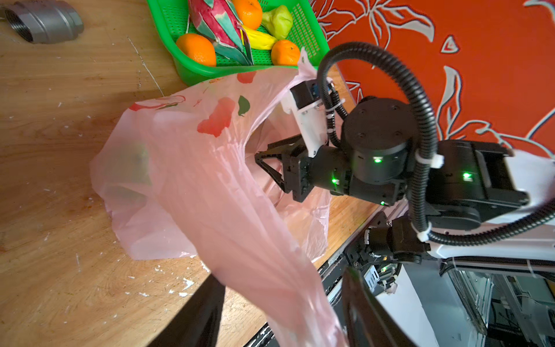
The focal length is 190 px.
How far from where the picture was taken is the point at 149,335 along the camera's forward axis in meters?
0.25

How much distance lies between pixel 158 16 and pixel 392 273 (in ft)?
2.29

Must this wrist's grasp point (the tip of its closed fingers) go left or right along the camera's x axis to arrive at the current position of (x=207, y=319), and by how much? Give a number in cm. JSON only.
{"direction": "left", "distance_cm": 2.6}

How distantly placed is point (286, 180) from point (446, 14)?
0.62m

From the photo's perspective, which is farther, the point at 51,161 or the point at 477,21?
the point at 477,21

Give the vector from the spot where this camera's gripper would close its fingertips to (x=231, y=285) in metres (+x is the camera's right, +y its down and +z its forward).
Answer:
(-0.022, -0.002, -0.010)

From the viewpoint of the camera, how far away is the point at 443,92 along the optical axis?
0.55 meters

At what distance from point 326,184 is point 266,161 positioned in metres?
0.09

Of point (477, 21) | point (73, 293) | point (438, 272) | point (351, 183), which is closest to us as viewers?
point (351, 183)

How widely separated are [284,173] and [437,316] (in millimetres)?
697

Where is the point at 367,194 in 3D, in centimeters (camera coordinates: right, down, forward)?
(8.9, 2.5, 19.8)

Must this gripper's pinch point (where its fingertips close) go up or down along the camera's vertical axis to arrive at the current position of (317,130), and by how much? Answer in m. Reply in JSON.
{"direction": "up", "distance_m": 0.086}

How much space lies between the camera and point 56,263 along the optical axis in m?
0.23

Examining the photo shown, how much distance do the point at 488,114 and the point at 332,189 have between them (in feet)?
1.87

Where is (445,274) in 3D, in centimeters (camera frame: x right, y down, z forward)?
(55.8, 34.0, 65.7)

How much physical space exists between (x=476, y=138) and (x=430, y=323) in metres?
0.50

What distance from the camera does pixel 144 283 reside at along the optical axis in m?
0.26

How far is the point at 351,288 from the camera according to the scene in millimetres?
78

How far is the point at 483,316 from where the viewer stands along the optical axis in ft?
2.31

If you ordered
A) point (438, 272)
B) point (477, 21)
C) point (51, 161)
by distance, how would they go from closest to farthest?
point (51, 161), point (477, 21), point (438, 272)

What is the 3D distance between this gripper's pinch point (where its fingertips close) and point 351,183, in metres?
0.13

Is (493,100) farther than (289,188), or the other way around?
(493,100)

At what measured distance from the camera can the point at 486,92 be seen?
48.7 centimetres

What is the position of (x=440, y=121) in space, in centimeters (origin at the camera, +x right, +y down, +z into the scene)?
(47.2, -12.7, 57.1)

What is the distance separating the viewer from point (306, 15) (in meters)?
0.50

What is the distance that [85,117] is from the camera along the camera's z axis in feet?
0.91

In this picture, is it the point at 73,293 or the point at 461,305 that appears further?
the point at 461,305
